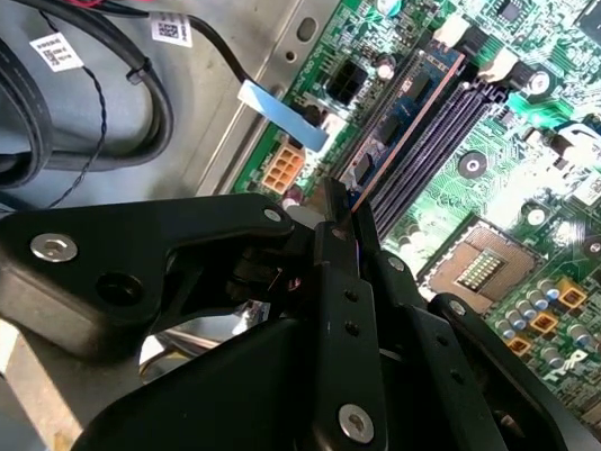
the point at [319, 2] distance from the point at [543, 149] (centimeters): 10.7
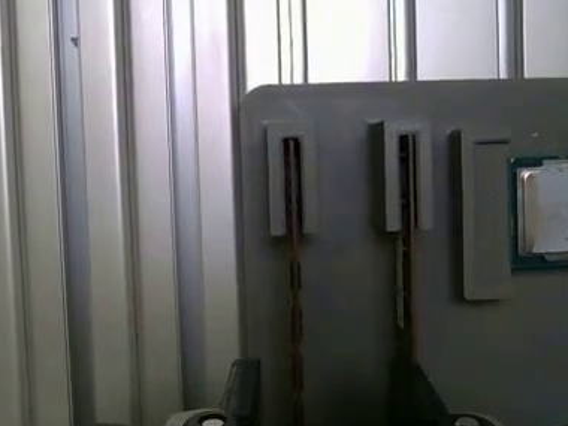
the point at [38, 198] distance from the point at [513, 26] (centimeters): 17.9
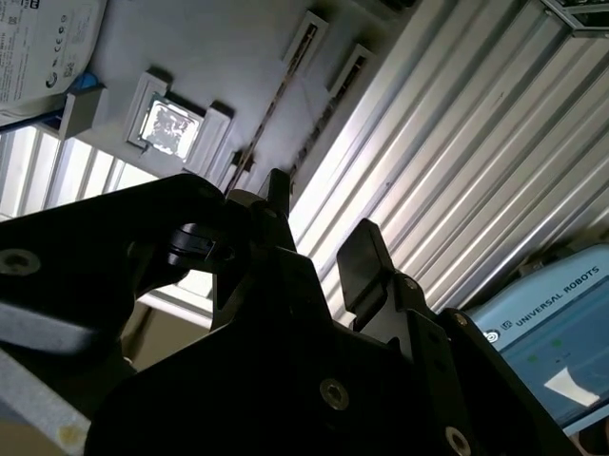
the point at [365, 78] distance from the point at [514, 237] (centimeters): 19.6
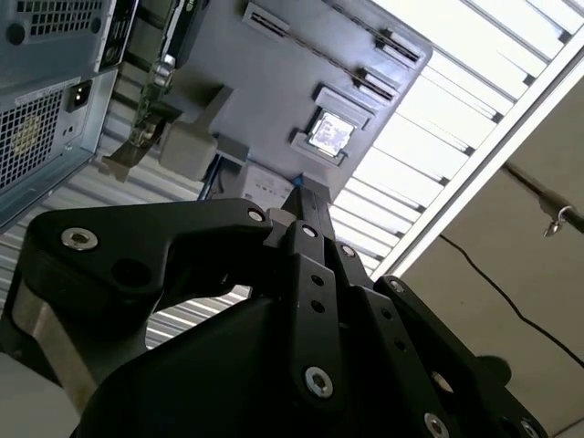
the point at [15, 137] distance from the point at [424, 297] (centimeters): 158.6
